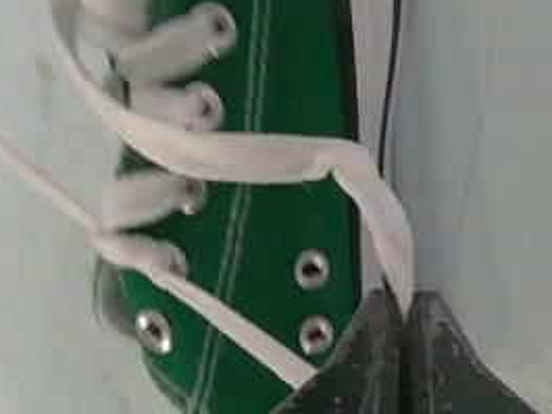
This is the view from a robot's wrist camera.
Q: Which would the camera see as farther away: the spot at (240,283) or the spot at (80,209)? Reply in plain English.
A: Looking at the spot at (240,283) and the spot at (80,209), the one further back is the spot at (80,209).
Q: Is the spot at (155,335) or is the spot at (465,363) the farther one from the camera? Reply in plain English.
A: As for the spot at (155,335) and the spot at (465,363), the farther away is the spot at (155,335).
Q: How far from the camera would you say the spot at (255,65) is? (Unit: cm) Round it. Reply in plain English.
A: Looking through the camera, the spot at (255,65) is about 19 cm away.
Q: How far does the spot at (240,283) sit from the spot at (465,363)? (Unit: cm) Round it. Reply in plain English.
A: Going straight from the spot at (465,363) to the spot at (240,283) covers 10 cm.
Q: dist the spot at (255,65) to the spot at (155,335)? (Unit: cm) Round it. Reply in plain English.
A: The vector from the spot at (255,65) to the spot at (155,335) has a length of 7 cm.
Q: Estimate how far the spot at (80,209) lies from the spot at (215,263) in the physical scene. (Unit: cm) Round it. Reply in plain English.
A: The estimated distance from the spot at (80,209) to the spot at (215,263) is 15 cm.
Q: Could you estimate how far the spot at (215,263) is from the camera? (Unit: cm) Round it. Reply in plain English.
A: Looking through the camera, the spot at (215,263) is about 20 cm away.
